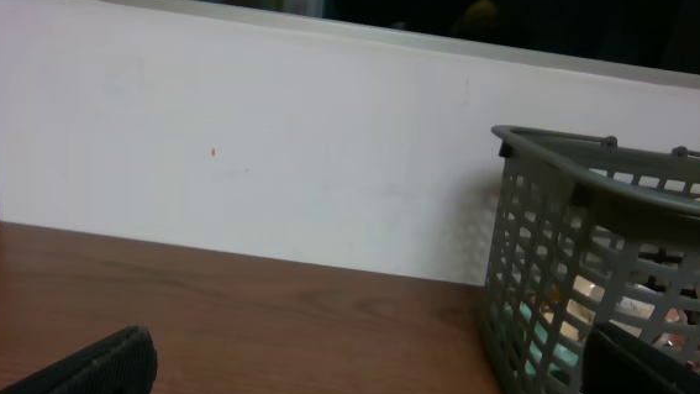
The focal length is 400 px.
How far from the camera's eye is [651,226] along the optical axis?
10.50 inches

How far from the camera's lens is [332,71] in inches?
22.90

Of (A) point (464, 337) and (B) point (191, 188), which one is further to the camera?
(B) point (191, 188)

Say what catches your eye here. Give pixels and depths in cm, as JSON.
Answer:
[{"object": "white wall", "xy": [231, 158], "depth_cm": 62.4}]

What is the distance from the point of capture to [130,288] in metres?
0.540

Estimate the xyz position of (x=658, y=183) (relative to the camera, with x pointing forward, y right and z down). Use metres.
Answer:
(0.538, 0.413, -0.018)

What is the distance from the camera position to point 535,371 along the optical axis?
37.6 centimetres

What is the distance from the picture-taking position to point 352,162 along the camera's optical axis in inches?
24.52

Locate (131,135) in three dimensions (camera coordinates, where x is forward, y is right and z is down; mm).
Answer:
(617, -339, -96)

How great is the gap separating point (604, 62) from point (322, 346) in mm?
584

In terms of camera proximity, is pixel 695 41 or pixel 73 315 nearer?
pixel 73 315

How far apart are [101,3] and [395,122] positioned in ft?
1.474

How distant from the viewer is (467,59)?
575 millimetres

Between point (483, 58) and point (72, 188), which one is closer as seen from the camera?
point (483, 58)

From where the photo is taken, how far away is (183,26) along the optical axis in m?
0.566

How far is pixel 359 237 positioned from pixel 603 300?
0.401m

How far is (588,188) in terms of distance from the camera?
0.292m

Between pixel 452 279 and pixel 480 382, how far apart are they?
23.5 centimetres
